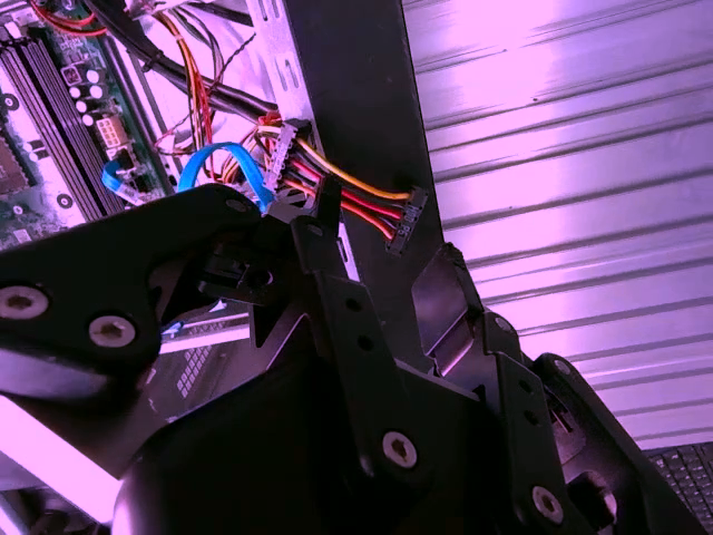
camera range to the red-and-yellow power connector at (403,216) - 15 cm.
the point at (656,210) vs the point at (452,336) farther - The point at (656,210).
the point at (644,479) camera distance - 9 cm.
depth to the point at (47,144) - 31 cm.
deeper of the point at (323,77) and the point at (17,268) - The point at (323,77).
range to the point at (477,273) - 37 cm.
